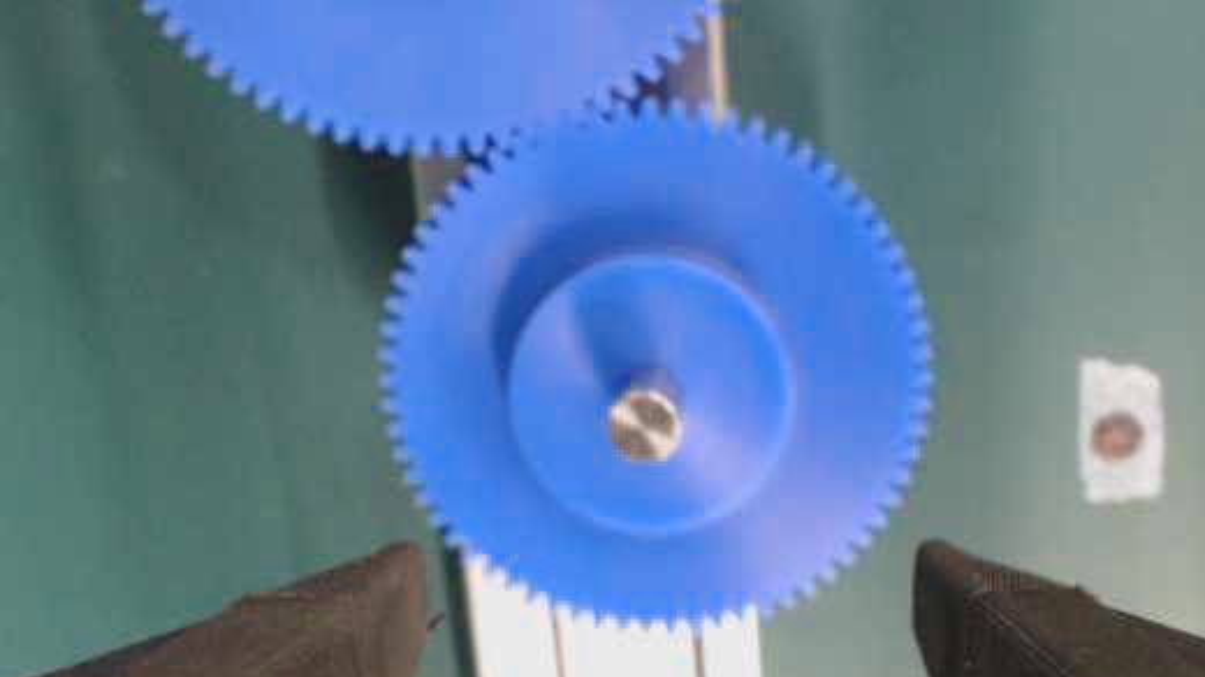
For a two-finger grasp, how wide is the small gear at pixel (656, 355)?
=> 9.9 cm.
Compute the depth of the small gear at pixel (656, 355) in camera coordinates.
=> 25.8 cm.
